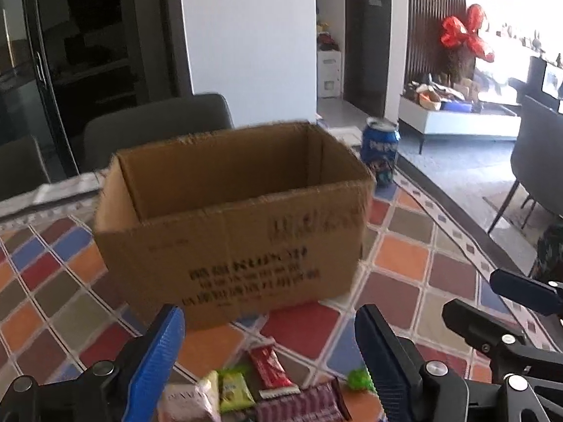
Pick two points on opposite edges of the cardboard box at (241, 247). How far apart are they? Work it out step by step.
Physical span: about 20.0 cm
Opposite edges: (219, 132), (254, 313)
Apparent span = sqrt((254 - 219)^2 + (313 - 132)^2) = 184 px
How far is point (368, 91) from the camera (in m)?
2.97
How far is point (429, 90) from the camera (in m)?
1.93
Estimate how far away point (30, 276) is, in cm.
36.8
